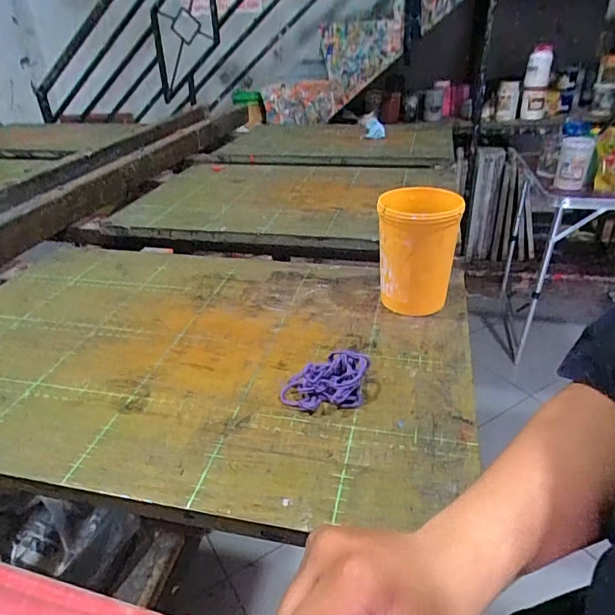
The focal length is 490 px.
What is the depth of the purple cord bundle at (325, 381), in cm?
43.2
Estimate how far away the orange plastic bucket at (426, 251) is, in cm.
54.5
